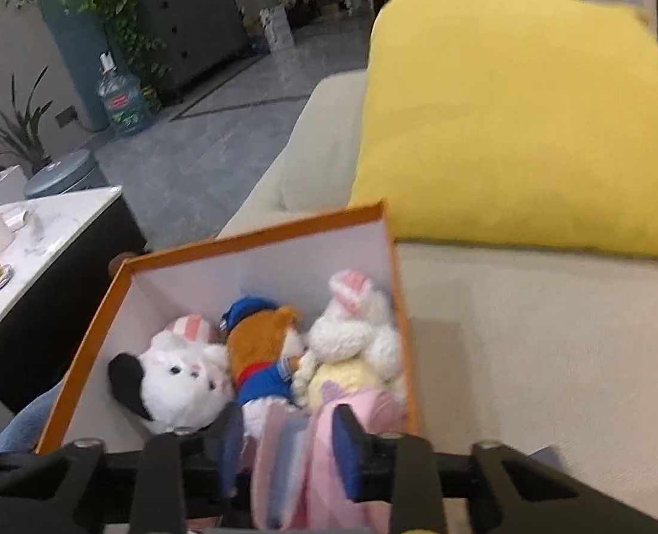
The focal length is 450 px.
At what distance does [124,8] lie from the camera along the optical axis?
7.441ft

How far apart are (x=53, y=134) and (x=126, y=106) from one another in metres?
0.480

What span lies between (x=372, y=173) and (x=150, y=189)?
60.34 inches

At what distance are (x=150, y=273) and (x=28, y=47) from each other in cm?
250.1

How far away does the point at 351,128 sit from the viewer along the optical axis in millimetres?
595

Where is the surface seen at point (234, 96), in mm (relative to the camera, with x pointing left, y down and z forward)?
(555, -1056, 2534)

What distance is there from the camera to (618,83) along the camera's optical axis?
0.356 meters

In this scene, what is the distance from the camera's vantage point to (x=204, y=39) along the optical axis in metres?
2.935

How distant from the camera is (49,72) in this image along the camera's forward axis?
79.59 inches

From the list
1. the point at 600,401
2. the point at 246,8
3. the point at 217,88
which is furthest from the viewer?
the point at 246,8

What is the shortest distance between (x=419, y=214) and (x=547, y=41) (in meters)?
0.256

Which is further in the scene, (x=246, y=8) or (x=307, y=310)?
(x=246, y=8)

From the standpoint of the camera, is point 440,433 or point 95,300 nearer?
point 440,433

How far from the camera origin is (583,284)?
355 mm

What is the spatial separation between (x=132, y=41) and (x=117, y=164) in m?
0.961

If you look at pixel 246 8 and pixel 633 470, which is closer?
pixel 633 470

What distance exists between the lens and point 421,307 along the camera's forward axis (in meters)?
0.375

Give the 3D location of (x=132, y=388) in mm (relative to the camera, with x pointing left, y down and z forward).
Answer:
(135, 82, 275)

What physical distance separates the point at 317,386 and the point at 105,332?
0.525 ft

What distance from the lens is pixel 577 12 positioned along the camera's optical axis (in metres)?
0.416

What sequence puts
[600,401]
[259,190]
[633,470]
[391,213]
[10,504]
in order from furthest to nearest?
[259,190], [391,213], [600,401], [633,470], [10,504]

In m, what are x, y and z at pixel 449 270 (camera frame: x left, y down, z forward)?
(-0.113, 0.002, 0.404)

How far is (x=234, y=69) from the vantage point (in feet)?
10.451
